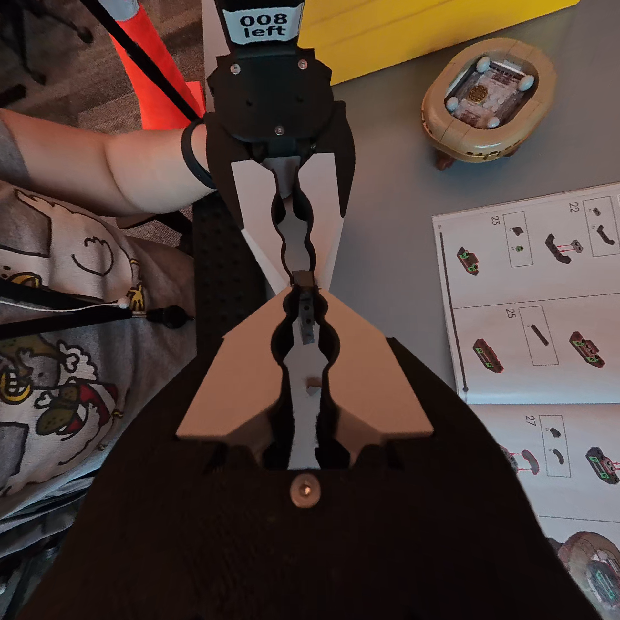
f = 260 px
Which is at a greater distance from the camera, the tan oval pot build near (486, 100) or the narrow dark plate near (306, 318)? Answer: tan oval pot build
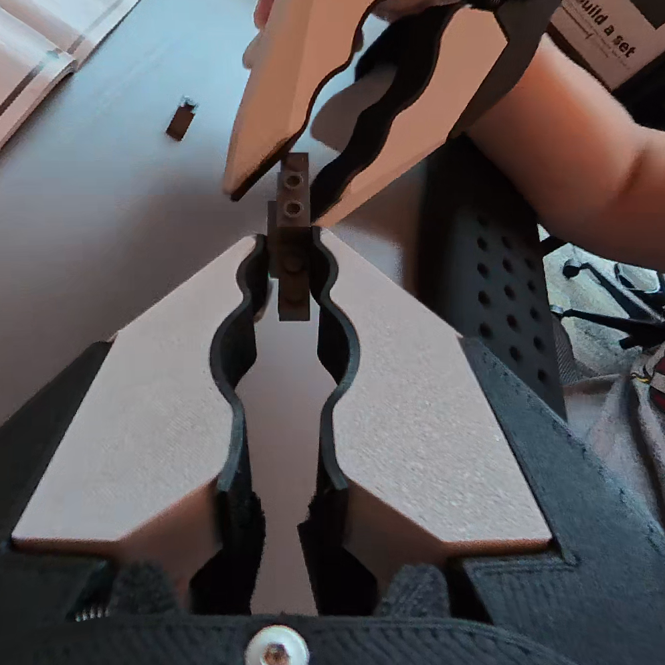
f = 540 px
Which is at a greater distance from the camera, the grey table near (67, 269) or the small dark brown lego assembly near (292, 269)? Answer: grey table
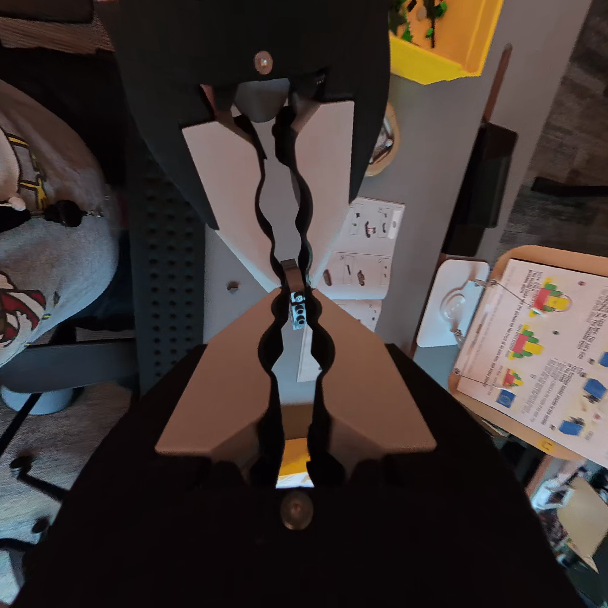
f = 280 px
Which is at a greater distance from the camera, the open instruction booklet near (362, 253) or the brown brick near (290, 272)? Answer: open instruction booklet
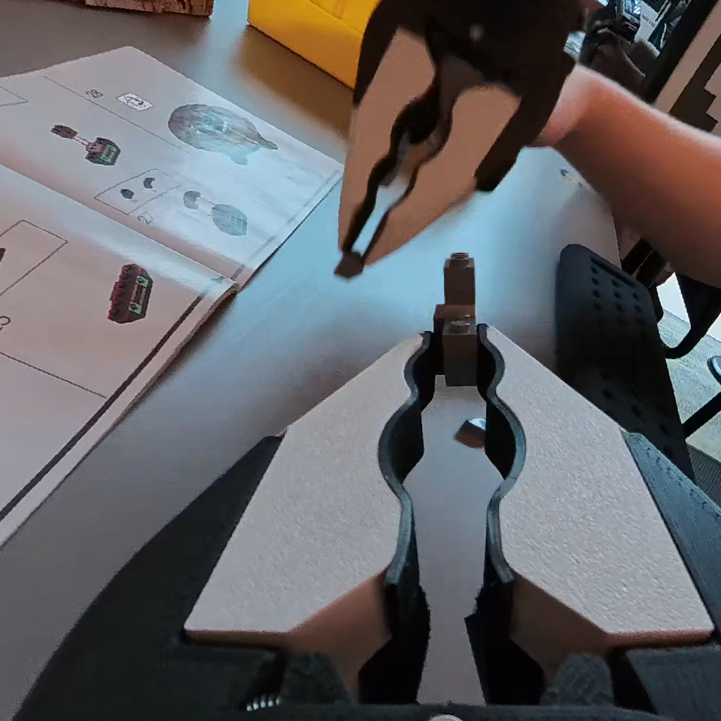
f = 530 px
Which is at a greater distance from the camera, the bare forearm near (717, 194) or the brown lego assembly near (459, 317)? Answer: bare forearm
